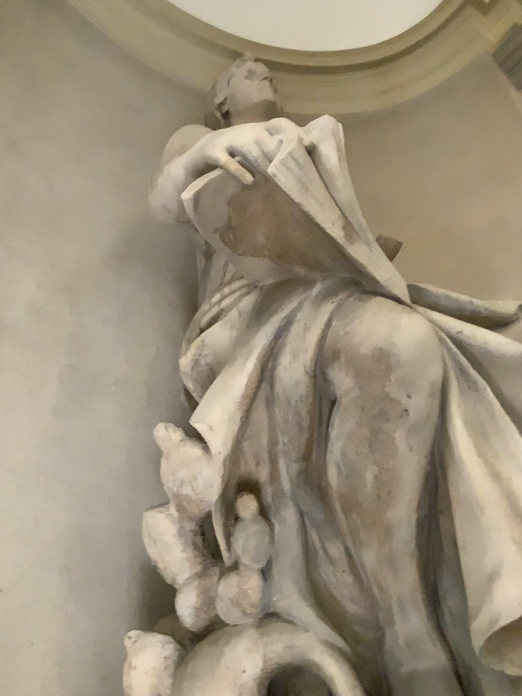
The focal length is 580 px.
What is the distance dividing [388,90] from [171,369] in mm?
2822

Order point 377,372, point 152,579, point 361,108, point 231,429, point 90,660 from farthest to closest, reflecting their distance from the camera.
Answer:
1. point 361,108
2. point 152,579
3. point 90,660
4. point 231,429
5. point 377,372

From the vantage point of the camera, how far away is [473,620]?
45.1 inches

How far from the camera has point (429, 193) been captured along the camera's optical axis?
11.8ft

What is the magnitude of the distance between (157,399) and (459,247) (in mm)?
2038

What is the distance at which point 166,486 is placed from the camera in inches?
59.5

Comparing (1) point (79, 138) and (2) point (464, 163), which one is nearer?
(1) point (79, 138)

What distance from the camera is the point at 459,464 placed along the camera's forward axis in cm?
125

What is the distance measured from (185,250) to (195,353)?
4.25 feet

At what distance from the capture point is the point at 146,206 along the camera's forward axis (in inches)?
114

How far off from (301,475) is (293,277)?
54 cm

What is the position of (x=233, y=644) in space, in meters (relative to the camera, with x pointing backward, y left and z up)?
(-1.35, 0.07, -0.69)

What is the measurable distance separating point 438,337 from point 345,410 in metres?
0.29

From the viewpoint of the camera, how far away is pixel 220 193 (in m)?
1.45

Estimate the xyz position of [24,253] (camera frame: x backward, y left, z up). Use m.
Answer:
(-2.10, 0.86, 0.34)

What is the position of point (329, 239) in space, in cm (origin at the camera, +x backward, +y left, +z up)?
(-142, -16, 26)

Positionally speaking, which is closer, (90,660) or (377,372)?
(377,372)

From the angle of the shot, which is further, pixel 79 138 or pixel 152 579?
pixel 79 138

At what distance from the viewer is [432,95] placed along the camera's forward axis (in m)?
3.96

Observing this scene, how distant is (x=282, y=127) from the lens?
4.49 feet

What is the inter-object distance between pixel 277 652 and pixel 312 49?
385cm

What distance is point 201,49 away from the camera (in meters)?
3.79

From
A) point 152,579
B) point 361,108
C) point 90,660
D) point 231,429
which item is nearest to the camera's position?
point 231,429
